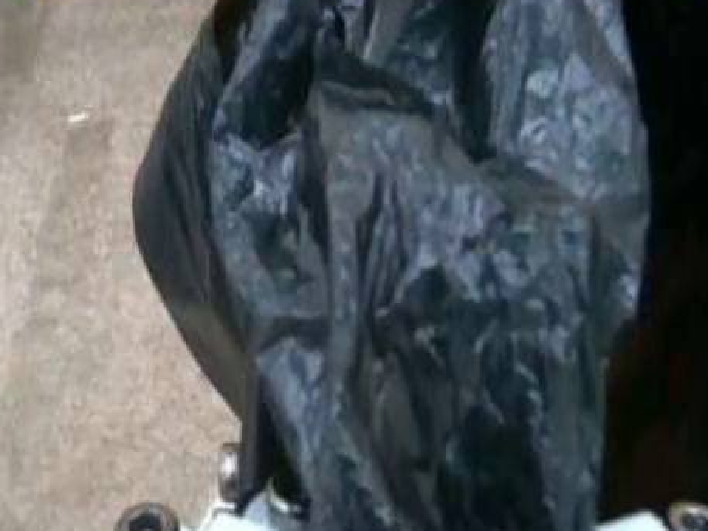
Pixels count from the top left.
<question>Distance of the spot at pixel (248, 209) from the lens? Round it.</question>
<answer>12 centimeters</answer>
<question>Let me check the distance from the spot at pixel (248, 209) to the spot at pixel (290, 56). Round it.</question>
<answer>2 centimeters</answer>
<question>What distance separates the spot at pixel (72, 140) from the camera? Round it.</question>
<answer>77 centimeters</answer>
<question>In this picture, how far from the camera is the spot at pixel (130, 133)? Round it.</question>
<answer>77 centimeters</answer>
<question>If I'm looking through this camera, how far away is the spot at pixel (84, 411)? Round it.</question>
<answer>58 centimeters</answer>
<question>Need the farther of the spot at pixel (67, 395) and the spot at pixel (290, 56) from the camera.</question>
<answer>The spot at pixel (67, 395)</answer>
